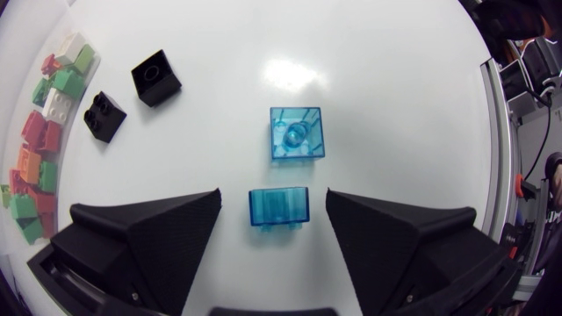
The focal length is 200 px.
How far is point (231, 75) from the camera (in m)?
0.148
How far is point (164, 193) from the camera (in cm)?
12.6
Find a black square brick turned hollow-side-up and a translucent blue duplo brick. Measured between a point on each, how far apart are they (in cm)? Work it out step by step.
Black square brick turned hollow-side-up: pixel (156, 82), depth: about 11.9 cm
Translucent blue duplo brick: pixel (297, 135), depth: about 11.9 cm
Difference across the image: about 10.4 cm
Depth difference = 11.9 - 11.9 = 0.0 cm
Distance = sqrt(difference across the image^2 + depth difference^2) = sqrt(10.4^2 + 0.0^2) = 10.4 cm
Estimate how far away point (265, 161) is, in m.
0.135
